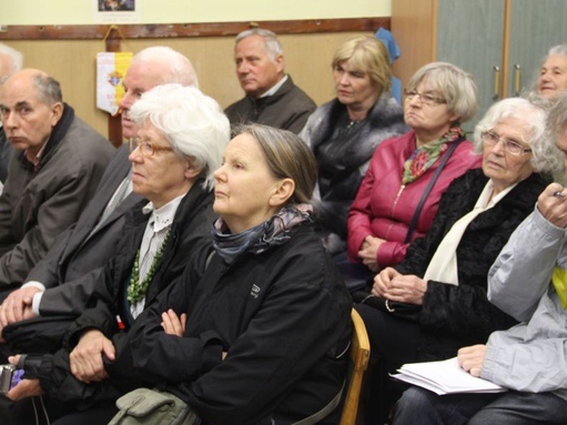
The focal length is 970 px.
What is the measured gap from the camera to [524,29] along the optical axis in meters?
5.18

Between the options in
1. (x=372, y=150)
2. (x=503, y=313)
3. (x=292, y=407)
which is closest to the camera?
(x=292, y=407)

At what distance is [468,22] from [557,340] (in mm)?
3043

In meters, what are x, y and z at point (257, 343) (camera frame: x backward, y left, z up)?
(-2.10, 0.06, -0.28)

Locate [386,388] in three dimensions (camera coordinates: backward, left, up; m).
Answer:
(-2.94, -0.31, -0.54)

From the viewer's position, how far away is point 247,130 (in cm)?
237

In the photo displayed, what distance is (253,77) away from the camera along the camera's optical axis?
448 cm

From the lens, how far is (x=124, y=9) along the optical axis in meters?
4.67

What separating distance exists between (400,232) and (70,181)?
3.80ft

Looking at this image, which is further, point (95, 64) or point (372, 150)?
point (95, 64)

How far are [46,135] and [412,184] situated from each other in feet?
4.35

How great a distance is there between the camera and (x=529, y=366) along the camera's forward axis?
2284mm

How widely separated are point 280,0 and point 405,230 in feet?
6.94

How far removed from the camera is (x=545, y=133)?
2.73 metres

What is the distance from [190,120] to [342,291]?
80cm

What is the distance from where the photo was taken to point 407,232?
10.9ft

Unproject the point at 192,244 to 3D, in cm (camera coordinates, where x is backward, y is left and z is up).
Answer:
(-261, 25, -9)

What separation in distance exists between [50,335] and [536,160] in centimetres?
150

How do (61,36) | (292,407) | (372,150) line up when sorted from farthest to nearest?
(61,36) → (372,150) → (292,407)

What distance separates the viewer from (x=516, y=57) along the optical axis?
5.19 meters

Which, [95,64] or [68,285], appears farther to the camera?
[95,64]

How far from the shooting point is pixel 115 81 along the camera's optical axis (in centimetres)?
465

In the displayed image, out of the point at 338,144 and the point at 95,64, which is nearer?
the point at 338,144
